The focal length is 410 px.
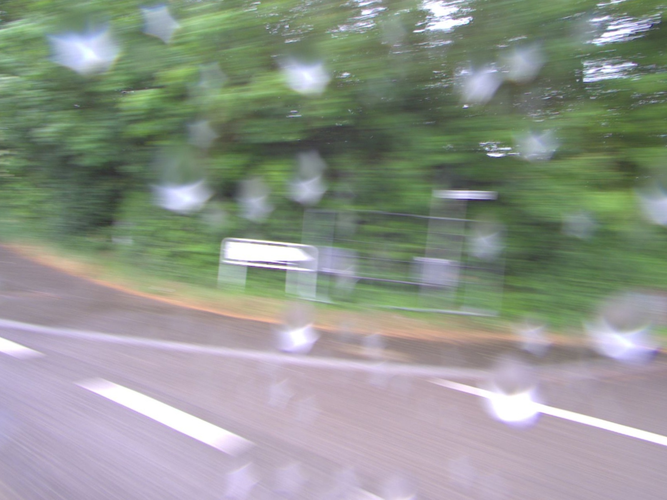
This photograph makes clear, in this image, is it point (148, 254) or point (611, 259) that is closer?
point (611, 259)

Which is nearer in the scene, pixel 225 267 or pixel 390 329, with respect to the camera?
pixel 390 329

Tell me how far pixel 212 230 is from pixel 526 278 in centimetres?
674

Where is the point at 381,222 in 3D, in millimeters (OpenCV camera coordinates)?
(948, -515, 8074)

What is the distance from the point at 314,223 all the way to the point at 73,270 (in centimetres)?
622

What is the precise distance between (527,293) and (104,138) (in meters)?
9.69

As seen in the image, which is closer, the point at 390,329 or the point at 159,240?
the point at 390,329

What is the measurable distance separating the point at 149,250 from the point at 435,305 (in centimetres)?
676

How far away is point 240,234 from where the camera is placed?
27.9ft

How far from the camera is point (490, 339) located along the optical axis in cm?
722

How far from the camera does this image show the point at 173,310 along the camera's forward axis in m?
7.27

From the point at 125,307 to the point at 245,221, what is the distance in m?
2.67

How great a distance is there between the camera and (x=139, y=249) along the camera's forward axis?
400 inches

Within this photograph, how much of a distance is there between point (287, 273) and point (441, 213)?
337cm

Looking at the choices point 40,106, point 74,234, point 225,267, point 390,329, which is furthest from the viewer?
point 74,234

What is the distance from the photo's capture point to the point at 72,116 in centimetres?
947

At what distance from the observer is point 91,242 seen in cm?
1132

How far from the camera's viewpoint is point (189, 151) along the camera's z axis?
341 inches

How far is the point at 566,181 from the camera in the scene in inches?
313

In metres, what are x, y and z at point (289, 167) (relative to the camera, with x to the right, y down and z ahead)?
(-0.77, -1.42, 7.52)

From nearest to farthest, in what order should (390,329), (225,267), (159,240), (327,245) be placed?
(390,329) → (327,245) → (225,267) → (159,240)

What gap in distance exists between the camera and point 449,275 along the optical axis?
8.58 metres

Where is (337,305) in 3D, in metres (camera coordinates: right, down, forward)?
(0.09, 1.03, 7.93)
